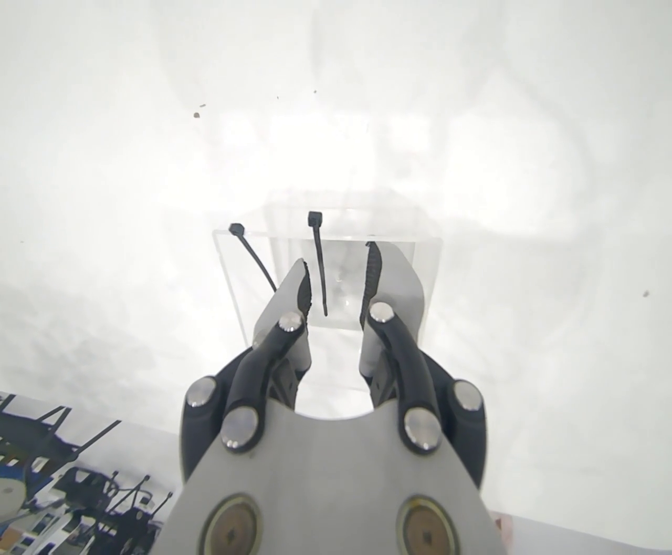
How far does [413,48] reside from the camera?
90mm

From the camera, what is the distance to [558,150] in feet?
0.32

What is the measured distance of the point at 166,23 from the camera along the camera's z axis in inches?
3.88

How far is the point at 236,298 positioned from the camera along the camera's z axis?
0.561ft

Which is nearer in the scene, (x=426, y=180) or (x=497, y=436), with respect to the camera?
(x=426, y=180)

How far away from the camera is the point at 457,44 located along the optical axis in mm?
88

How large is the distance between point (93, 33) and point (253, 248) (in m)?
0.12

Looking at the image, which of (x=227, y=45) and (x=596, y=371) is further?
(x=596, y=371)

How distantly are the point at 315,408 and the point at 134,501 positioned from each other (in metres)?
4.34

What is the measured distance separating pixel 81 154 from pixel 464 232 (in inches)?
8.70

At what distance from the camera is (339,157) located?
11.4 cm

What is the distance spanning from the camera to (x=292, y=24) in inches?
3.64

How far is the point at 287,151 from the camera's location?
0.382ft

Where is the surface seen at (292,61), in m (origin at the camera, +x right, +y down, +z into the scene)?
(-0.020, -0.085, 0.098)

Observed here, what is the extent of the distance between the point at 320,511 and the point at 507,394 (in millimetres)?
172

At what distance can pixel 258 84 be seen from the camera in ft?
0.34

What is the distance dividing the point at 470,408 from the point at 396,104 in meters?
0.11

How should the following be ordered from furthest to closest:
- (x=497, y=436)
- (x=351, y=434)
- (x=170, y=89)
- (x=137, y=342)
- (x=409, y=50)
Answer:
(x=137, y=342), (x=497, y=436), (x=170, y=89), (x=409, y=50), (x=351, y=434)

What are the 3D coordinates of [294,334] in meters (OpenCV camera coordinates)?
(-0.013, 0.020, 0.069)

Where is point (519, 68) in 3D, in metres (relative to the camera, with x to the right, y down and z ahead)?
(0.067, -0.073, 0.088)

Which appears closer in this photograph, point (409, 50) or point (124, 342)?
point (409, 50)

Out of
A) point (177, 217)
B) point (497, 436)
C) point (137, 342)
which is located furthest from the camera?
point (137, 342)

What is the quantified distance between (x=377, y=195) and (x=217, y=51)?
94 millimetres
